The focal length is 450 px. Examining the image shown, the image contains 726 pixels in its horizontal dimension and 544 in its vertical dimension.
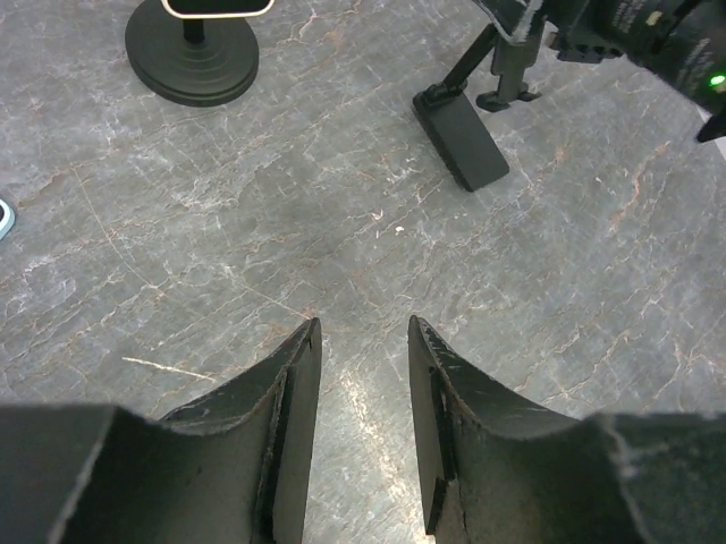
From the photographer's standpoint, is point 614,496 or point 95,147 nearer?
point 614,496

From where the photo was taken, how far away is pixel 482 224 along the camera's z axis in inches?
17.92

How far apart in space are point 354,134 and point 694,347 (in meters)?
0.45

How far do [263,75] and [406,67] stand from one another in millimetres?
153

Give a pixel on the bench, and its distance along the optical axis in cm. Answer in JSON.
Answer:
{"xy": [339, 204], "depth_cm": 41.3}

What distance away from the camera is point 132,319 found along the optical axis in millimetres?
338

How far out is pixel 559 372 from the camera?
1.449 feet

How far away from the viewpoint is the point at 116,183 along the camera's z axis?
358 millimetres

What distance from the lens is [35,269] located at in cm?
32.7

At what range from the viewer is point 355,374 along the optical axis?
1.247 feet

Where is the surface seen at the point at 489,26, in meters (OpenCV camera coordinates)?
(0.101, -0.209, 0.373)

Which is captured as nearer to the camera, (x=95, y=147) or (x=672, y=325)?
(x=95, y=147)

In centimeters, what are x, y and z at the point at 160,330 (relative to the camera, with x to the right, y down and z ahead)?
(-16.2, 4.4, 34.3)

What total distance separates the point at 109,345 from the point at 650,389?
51.9cm

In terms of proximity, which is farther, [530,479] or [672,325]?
[672,325]

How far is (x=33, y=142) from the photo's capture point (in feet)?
1.14

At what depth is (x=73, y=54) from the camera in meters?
0.37

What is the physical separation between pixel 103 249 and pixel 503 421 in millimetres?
359
